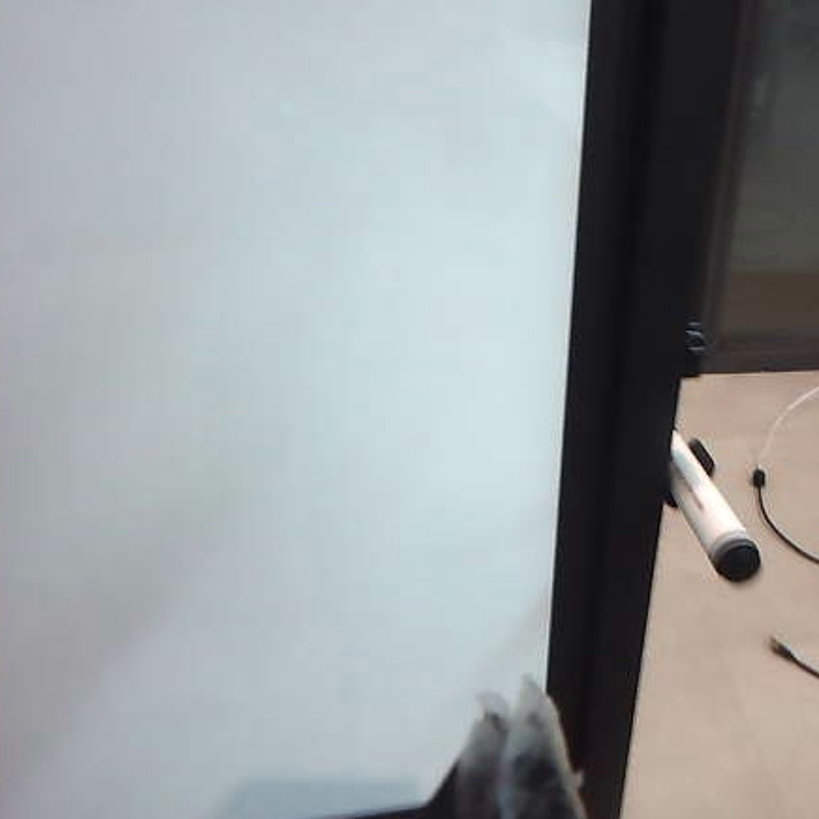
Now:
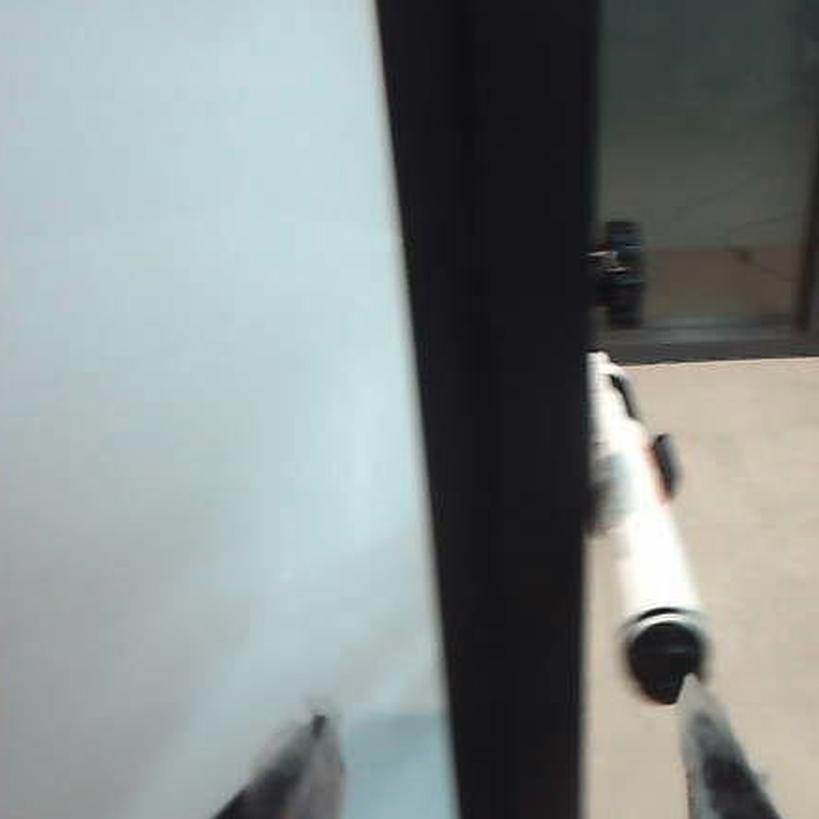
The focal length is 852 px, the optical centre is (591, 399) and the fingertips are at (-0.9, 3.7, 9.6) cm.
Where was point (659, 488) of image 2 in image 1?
[706, 473]
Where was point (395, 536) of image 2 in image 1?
[528, 508]
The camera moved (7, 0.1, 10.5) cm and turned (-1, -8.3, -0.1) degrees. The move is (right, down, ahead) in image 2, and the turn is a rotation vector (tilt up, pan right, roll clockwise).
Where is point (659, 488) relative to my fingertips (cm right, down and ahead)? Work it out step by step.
Same point in image 1: (706, 473)
Lens distortion: small
Corrected for the turn = (706, 473) rotated by (1, 8.3, 0.1) degrees = (835, 460)
Shift in x = 835 − 659 = 176 px
Pixels from centre = 835 − 591 = 244 px
Depth = (focal length × move right − pixels from centre × move ahead) ÷ shift = (852 × 7 − 244 × 10.5) ÷ 176 = (5964 − 2562) ÷ 176 = 3402 ÷ 176 = 19.3 cm
Right of the camera = (x − centre x) × depth ÷ focal length = (659 − 591) × 19.3 ÷ 852 = 1.5 cm
Down from the camera = (y − centre y) × depth ÷ focal length = (488 − 399) × 19.3 ÷ 852 = 2.0 cm
Offset = (right, down, depth) − fingertips = (1.5, 2.0, 19.3) − (-0.9, 3.7, 9.6) = (2.4, -1.7, 9.7) cm
Would closing now pinch that exact spot? no
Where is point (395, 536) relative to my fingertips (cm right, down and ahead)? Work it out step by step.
Same point in image 1: (528, 508)
Lens distortion: small
Corrected for the turn = (528, 508) rotated by (1, 8.3, 0.1) degrees = (651, 493)
Shift in x = 651 − 395 = 256 px
Pixels from centre = 651 − 591 = 60 px
Depth = (focal length × move right − pixels from centre × move ahead) ÷ shift = (852 × 7 − 60 × 10.5) ÷ 256 = (5964 − 630) ÷ 256 = 5334 ÷ 256 = 20.8 cm
Right of the camera = (x − centre x) × depth ÷ focal length = (395 − 591) × 20.8 ÷ 852 = -4.8 cm
Down from the camera = (y − centre y) × depth ÷ focal length = (536 − 399) × 20.8 ÷ 852 = 3.3 cm
Offset = (right, down, depth) − fingertips = (-4.8, 3.3, 20.8) − (-0.9, 3.7, 9.6) = (-3.9, -0.4, 11.2) cm
Would closing now pinch that exact spot? no
